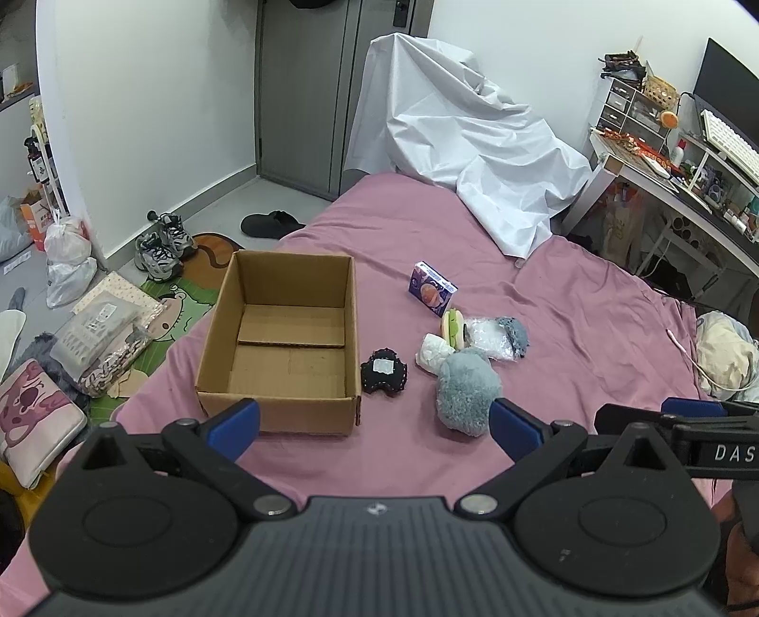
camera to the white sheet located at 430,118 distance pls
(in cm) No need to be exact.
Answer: 76 cm
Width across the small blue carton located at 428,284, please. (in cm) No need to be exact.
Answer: 7 cm
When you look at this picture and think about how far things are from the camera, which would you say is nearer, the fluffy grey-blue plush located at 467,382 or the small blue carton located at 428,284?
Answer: the fluffy grey-blue plush
